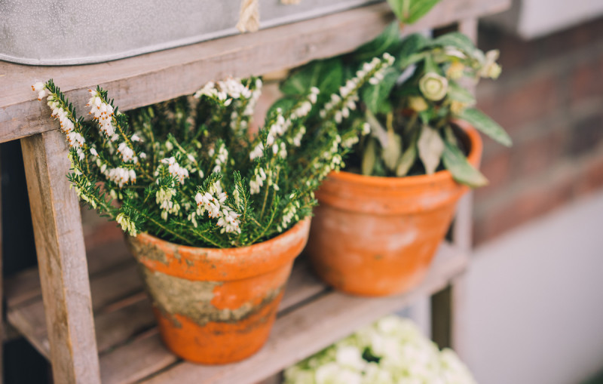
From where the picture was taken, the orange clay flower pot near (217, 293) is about 72 centimeters away.
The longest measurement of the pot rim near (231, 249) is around 14 centimeters.
